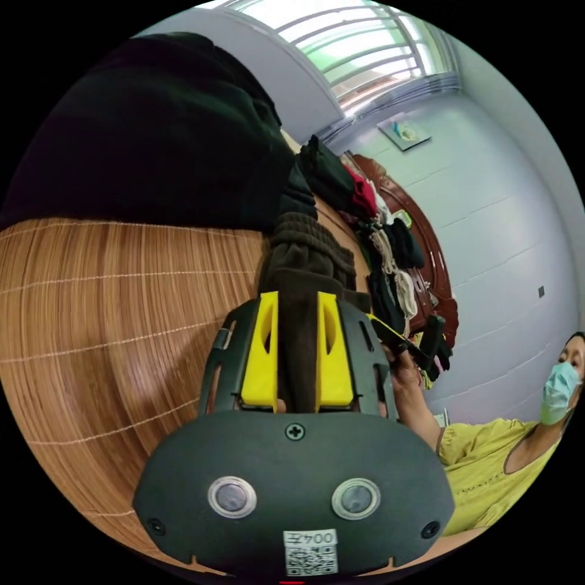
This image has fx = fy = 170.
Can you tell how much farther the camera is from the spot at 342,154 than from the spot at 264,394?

That's about 59.2 inches.

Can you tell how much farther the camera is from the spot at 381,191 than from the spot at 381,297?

That's about 30.1 inches.

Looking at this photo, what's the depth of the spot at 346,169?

Approximately 31.2 inches.

